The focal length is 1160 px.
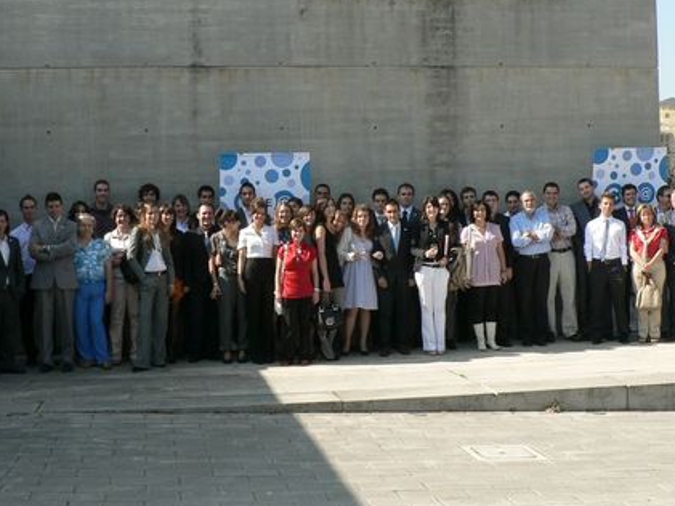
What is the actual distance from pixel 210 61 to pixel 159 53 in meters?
0.69

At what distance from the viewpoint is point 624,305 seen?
14.7 m

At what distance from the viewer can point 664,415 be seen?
421 inches

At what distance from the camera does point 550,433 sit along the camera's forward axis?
9.76m

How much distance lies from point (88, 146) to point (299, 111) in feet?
9.33

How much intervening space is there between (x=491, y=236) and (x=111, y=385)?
4998 millimetres

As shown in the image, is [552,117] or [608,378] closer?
[608,378]

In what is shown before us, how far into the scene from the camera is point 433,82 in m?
16.0

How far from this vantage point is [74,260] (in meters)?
13.2

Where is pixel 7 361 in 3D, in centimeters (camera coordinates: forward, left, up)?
(1333, 382, -125)

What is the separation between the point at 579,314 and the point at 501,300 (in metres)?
1.17

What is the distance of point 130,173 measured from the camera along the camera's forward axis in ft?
50.3

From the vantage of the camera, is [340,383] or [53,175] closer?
[340,383]

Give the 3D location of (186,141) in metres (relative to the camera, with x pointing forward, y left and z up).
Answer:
(15.40, 2.01, 1.49)

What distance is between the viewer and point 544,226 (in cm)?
1441

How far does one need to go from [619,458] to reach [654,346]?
5991 millimetres

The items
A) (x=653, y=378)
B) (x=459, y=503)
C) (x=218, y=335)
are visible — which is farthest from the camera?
(x=218, y=335)

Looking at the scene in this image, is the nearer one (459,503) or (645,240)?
(459,503)

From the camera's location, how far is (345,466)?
8296mm

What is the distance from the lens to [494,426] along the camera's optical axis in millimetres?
10090

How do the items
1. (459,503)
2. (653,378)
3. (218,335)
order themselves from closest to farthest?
(459,503) → (653,378) → (218,335)

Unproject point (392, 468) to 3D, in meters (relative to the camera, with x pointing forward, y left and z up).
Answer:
(8.25, -0.39, -1.54)

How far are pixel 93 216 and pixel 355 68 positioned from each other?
425 cm
